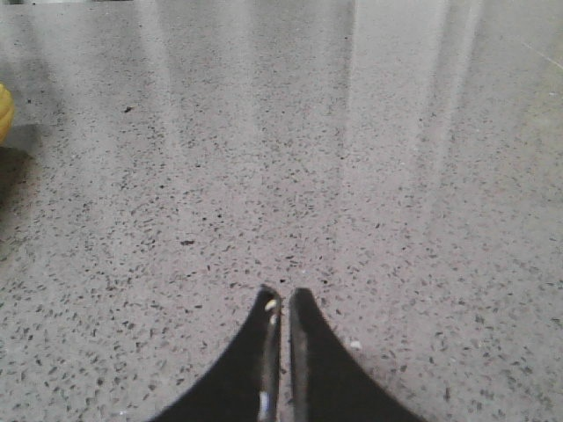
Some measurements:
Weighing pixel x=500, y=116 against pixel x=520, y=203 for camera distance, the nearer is pixel x=520, y=203.
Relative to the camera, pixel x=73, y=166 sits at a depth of 26 cm.
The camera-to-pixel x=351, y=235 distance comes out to 21 cm.
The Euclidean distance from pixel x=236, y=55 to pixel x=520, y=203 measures 29 cm.
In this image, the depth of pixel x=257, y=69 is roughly 39 cm.
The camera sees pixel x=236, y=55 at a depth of 42 cm.
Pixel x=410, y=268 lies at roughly 19 cm from the camera.
